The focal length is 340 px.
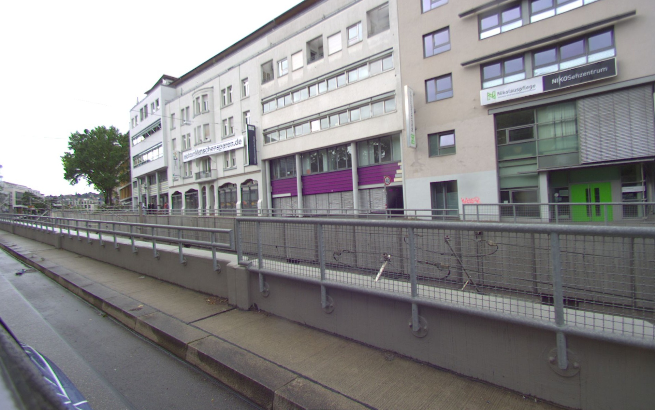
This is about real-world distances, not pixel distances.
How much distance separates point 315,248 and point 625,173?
17190 mm

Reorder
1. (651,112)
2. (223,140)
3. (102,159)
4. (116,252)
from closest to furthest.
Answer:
(116,252) < (651,112) < (223,140) < (102,159)

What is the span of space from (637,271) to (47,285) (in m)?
12.7

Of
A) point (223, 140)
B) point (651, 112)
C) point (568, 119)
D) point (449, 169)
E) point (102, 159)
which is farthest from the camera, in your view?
point (102, 159)

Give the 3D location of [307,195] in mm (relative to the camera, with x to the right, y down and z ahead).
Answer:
(-1391, -786, 31652)

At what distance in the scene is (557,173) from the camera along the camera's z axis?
20.1 metres

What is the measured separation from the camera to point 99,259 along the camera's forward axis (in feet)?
27.1

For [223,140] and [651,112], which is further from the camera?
[223,140]

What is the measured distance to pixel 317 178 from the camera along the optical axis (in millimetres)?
30735

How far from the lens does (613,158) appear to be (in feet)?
56.8

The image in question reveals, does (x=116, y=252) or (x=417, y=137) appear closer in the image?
(x=116, y=252)

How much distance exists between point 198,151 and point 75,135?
52.6m

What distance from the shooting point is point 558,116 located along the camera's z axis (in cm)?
1906

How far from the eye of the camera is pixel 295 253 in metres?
15.2

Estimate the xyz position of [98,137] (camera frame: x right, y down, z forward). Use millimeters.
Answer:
(-48020, -13867, 72875)

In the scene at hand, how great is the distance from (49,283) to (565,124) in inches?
911

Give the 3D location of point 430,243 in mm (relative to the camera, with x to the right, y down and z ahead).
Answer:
(3510, 1241, 11070)

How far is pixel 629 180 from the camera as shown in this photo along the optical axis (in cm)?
1802

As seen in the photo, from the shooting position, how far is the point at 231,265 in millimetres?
18656

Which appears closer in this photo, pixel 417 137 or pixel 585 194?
pixel 585 194

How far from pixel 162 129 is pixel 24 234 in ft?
117

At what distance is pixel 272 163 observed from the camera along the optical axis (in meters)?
35.4

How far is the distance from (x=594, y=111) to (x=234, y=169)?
3111 centimetres
